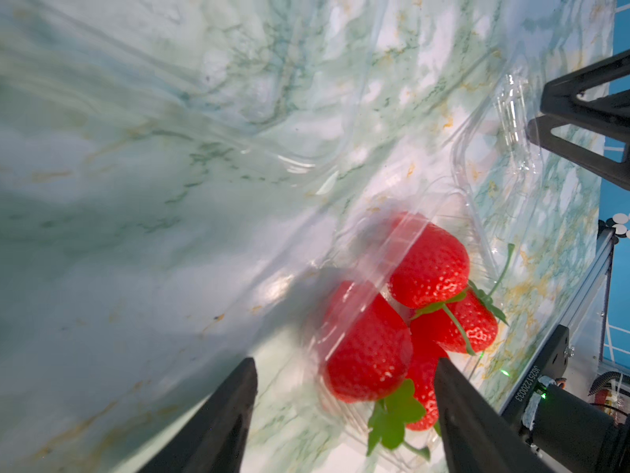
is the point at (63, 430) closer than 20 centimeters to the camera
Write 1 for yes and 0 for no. 1
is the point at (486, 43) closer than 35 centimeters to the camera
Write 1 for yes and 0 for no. 1
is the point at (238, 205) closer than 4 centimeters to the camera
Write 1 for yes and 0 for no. 0
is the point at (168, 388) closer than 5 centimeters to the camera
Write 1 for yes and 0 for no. 0
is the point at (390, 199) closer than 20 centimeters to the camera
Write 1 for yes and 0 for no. 1
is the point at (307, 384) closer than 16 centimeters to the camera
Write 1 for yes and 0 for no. 1
